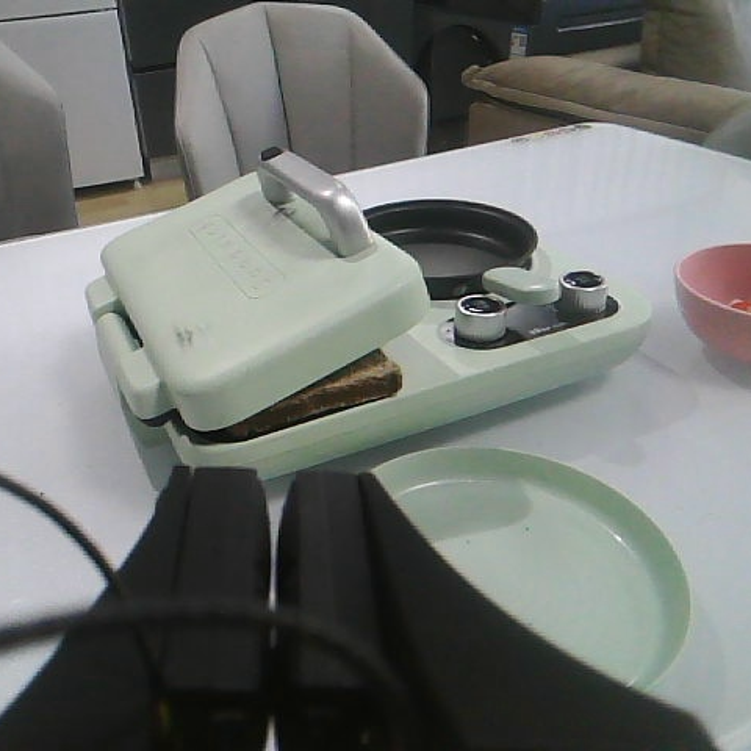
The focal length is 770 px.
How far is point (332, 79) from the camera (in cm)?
143.5
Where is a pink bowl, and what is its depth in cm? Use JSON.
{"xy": [729, 285], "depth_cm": 61.3}
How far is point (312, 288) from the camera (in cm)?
45.4
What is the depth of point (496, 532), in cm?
43.4
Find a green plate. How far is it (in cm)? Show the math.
Pixel: (545, 538)
Endpoints: (418, 452), (684, 635)
Size in the image = sqrt((684 - 418)^2 + (635 - 452)^2) = 323 px
Actual size ≈ 16.7 cm
Depth = focal length * actual size / size in the image = 770 * 16.7 / 323 = 39.8 cm
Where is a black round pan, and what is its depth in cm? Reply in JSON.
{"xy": [459, 238], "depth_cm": 67.4}
